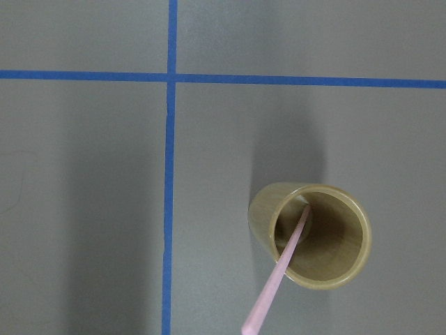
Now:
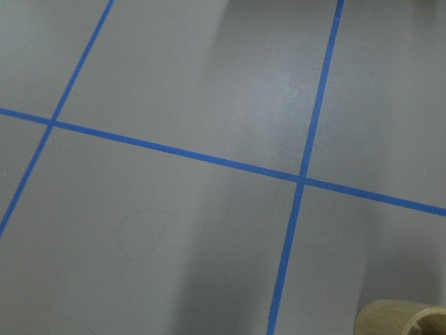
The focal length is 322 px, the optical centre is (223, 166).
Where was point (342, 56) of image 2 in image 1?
out of view
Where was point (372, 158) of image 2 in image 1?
[244, 35]
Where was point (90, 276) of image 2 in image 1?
out of view
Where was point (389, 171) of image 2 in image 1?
[264, 47]
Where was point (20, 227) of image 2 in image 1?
out of view
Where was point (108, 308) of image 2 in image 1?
out of view
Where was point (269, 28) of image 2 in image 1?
out of view
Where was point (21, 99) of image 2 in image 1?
out of view
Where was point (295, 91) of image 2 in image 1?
out of view
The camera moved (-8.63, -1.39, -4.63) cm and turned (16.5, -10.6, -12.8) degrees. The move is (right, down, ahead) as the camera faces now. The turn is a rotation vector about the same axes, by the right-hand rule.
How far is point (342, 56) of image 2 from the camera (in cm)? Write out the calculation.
Same point in image 1: out of view, so can't triangulate
Depth by eye ≈ 51.1 cm
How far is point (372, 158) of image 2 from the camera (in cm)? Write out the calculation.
Same point in image 1: (244, 35)
Lens distortion: small
Without the rotation = (244, 35) rotated by (-16.5, 10.6, 12.8) degrees = (319, 145)
Shift in x = 319 - 372 = -53 px
Pixels from centre = 319 - 223 = 96 px
Depth = (focal length * move right - pixels from centre * move ahead) / shift = (322 * (-8.63) - 96 * (-4.63)) / (-53) = (-2778.86 - (-444.48)) / (-53) = -2334.38 / (-53) = 44.0 cm
